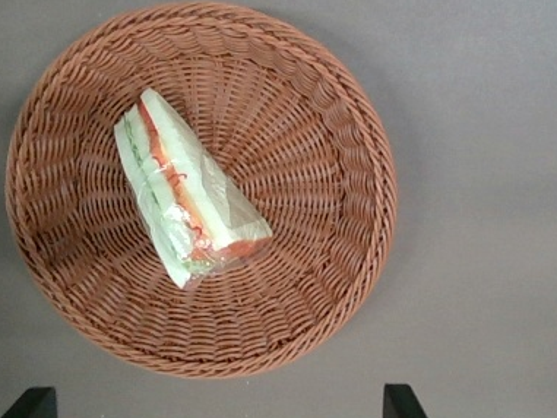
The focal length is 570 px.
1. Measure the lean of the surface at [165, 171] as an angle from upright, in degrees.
50
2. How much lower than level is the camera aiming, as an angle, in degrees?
74
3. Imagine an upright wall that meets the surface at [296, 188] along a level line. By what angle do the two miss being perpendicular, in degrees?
3
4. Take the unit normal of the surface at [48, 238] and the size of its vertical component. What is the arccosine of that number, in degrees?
62
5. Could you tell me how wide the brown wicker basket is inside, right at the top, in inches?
10.7
